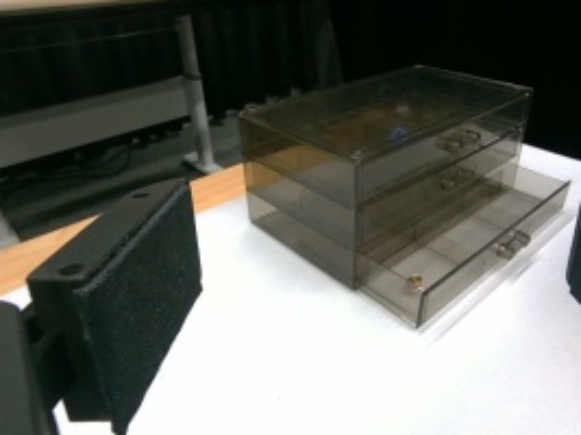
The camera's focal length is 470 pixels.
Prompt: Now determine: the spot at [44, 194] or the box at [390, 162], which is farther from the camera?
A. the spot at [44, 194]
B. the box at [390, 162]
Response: A

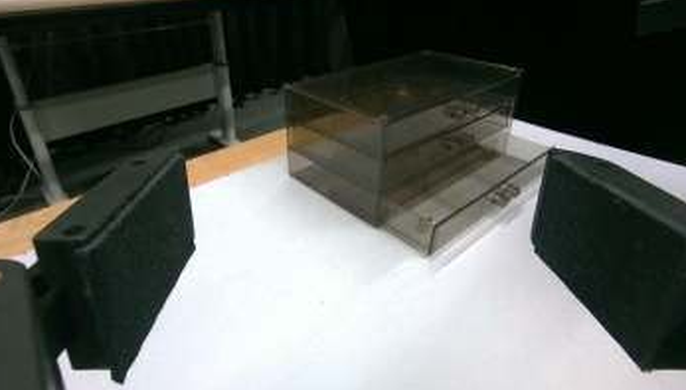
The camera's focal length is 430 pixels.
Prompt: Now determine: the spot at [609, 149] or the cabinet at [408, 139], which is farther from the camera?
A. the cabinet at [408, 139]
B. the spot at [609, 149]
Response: B

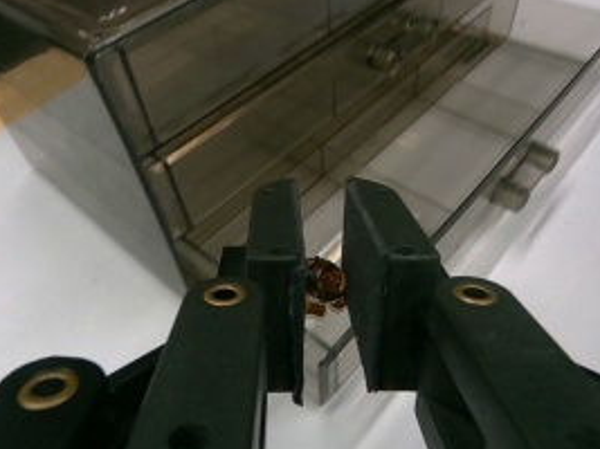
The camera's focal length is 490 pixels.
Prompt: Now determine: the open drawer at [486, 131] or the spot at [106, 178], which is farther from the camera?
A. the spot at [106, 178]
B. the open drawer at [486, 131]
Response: B

